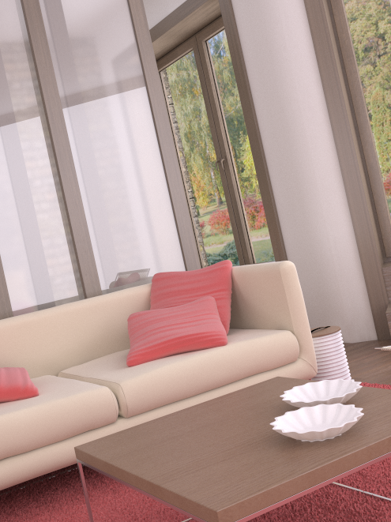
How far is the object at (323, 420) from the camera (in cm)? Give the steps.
Endpoints: (272, 429), (363, 414)
True size ~ 24.8 cm
Size in pixels = sqrt((363 - 272)**2 + (429 - 414)**2) = 92 px
Focal length ~ 700 px
Depth = focal length * true size / size in pixels = 700 * 24.8 / 92 = 188.7 cm
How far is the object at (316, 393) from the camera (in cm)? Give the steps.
Endpoints: (281, 395), (361, 387)
True size ~ 24.8 cm
Size in pixels = sqrt((361 - 281)**2 + (395 - 387)**2) = 80 px
Depth = focal length * true size / size in pixels = 700 * 24.8 / 80 = 217.0 cm
